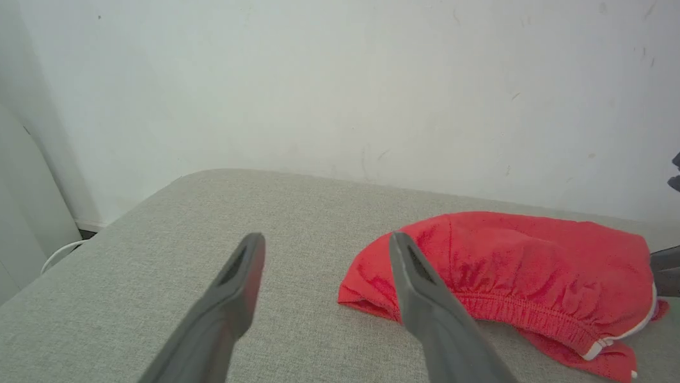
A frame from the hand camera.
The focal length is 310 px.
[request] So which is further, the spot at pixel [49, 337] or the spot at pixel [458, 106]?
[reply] The spot at pixel [458, 106].
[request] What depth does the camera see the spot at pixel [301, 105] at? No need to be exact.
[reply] 62 cm.
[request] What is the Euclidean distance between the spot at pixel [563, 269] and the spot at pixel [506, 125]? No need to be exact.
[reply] 40 cm.
